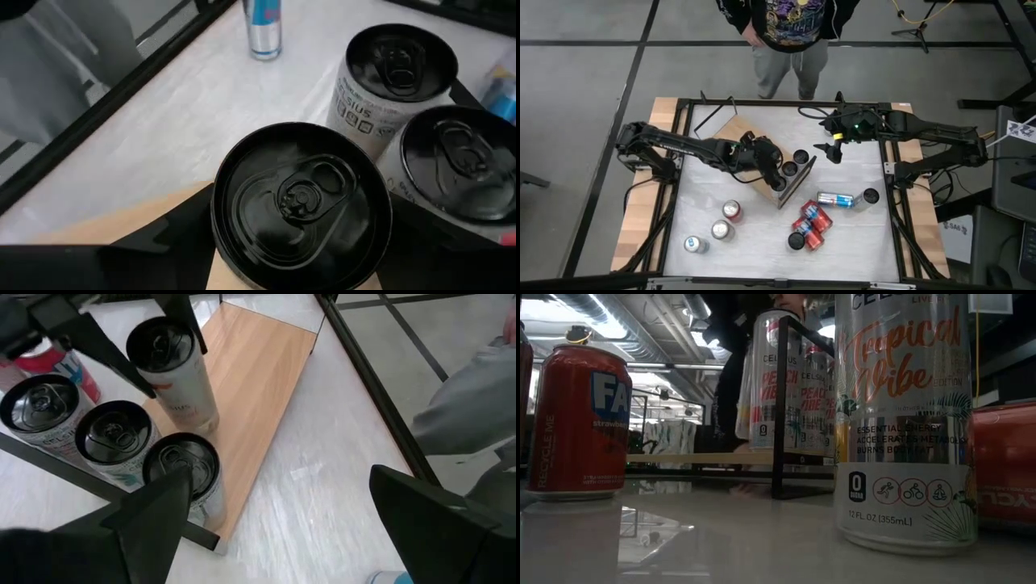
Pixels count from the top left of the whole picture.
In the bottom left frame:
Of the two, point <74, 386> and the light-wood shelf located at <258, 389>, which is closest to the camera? Point <74, 386>, it seems.
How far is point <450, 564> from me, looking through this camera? Point <450, 564> sits about 6.7 cm away.
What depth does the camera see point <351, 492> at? It's 39.5 cm away.
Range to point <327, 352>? I'd estimate 52.8 cm.
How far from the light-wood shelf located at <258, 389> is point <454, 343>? Around 211.1 cm.
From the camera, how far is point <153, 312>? Its depth is about 54.8 cm.
